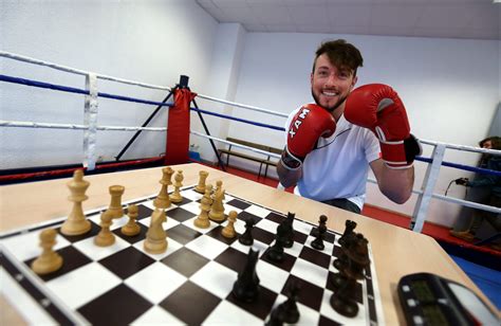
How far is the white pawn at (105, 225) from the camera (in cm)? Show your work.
Edge pixels: (105, 210), (105, 246)
Physical size: about 8.0 cm
Size in the image = 246 - 210 = 36 px
Focal length: about 250 px
Distance from the camera = focal length * physical size / size in the image = 250 * 8.0 / 36 = 55.6 cm
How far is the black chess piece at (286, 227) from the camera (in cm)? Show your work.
Edge pixels: (288, 212), (287, 247)
Physical size: about 9.8 cm
Size in the image = sqrt((288 - 287)^2 + (247 - 212)^2) = 35 px
Distance from the camera = focal length * physical size / size in the image = 250 * 9.8 / 35 = 70.0 cm
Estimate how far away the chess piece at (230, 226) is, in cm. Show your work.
Edge pixels: (231, 210), (229, 239)
Physical size: about 7.9 cm
Size in the image = sqrt((231 - 229)^2 + (239 - 210)^2) = 29 px
Distance from the camera = focal length * physical size / size in the image = 250 * 7.9 / 29 = 68.1 cm
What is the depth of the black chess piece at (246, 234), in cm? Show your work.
Edge pixels: (247, 218), (246, 245)
Physical size: about 7.4 cm
Size in the image = sqrt((247 - 246)^2 + (245 - 218)^2) = 27 px
Distance from the camera = focal length * physical size / size in the image = 250 * 7.4 / 27 = 68.5 cm
